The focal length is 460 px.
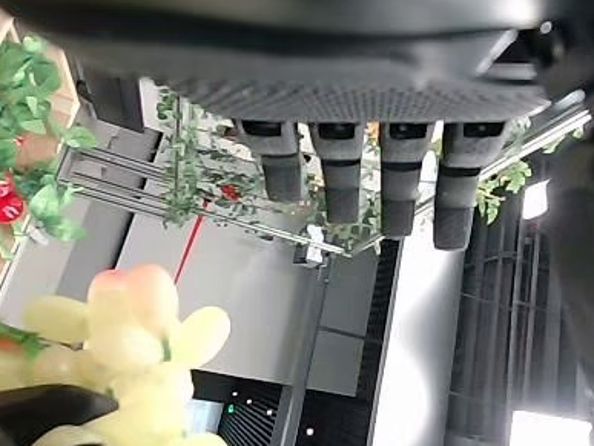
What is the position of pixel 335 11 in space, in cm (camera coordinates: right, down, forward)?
(0.4, -2.1, 4.8)

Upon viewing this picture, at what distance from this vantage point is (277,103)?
3.16 inches

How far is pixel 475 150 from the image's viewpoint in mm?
128

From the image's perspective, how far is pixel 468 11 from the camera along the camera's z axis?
0.157 feet

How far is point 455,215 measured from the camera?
0.554 ft

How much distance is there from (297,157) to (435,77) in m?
0.101

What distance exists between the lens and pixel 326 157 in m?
0.165

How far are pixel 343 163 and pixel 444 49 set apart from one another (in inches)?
4.47

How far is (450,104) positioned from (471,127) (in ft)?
0.150

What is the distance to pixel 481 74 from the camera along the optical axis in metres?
0.062

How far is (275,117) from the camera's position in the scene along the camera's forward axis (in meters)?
0.093

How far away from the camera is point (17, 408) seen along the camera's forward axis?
19.2cm

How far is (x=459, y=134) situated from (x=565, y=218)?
0.058 meters

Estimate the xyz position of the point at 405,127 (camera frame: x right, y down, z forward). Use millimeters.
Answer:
(32, -27, 135)
